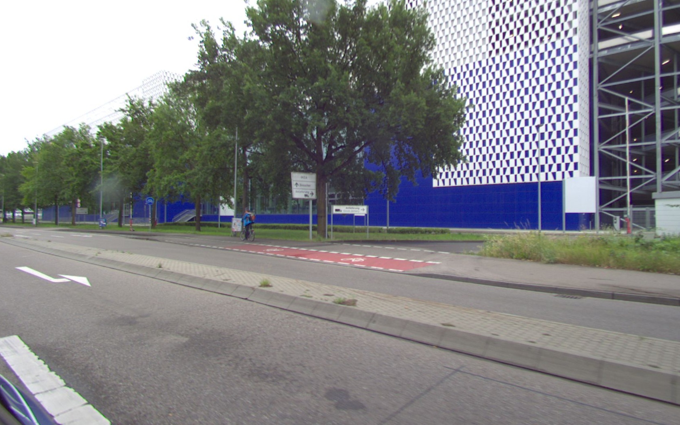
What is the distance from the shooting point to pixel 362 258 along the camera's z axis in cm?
1559

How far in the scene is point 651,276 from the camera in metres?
10.00

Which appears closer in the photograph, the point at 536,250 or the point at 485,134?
the point at 536,250

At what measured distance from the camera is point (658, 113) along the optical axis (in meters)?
36.4

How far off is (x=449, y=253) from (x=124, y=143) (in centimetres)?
4367

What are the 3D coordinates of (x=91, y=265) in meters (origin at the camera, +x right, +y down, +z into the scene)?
(-7.18, 1.49, 11.82)

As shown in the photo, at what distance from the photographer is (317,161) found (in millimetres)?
24807

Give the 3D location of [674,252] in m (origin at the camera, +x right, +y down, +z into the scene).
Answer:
(9.40, 1.10, 11.22)

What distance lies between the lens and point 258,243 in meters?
23.4

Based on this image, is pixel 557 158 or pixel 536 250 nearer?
pixel 536 250

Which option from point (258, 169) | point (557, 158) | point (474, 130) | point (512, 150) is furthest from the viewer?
point (474, 130)

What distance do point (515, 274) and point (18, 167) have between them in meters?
97.1

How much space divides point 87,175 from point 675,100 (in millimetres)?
64988

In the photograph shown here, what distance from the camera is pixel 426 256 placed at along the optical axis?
15.6 m

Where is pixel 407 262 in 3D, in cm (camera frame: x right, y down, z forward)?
(236, 169, 1411)

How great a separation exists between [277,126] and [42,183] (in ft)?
195

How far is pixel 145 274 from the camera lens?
31.2 ft

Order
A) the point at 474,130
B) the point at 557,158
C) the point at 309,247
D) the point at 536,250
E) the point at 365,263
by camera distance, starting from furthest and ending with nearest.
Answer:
the point at 474,130 > the point at 557,158 > the point at 309,247 > the point at 365,263 > the point at 536,250

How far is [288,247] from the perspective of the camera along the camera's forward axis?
20639mm

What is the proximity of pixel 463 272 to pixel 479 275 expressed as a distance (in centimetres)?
70

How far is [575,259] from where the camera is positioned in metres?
11.7

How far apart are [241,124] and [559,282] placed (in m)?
15.6

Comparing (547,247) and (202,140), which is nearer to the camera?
(547,247)
